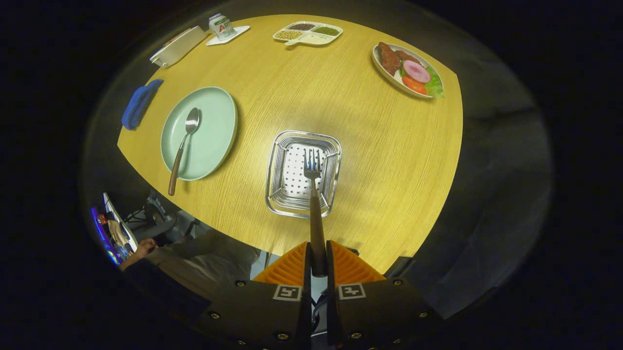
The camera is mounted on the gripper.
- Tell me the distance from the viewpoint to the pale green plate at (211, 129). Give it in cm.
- 24.4 cm
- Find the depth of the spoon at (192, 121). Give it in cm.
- 23.3 cm
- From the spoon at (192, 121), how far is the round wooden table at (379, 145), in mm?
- 377 mm
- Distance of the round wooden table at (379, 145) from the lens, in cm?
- 26.4 cm
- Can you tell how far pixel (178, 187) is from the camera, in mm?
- 251 mm
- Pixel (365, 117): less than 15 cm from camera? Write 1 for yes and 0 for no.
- 0
